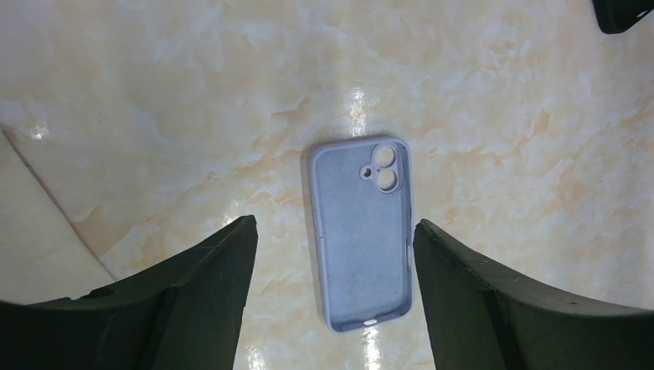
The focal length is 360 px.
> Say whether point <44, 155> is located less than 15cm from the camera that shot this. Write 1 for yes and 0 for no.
0
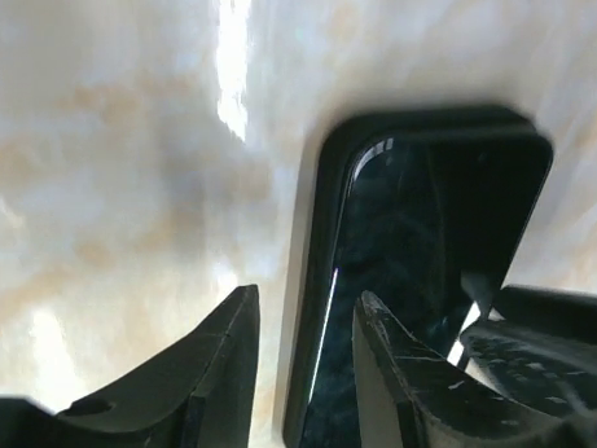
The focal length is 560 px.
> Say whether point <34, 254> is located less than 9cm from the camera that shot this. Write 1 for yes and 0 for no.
0
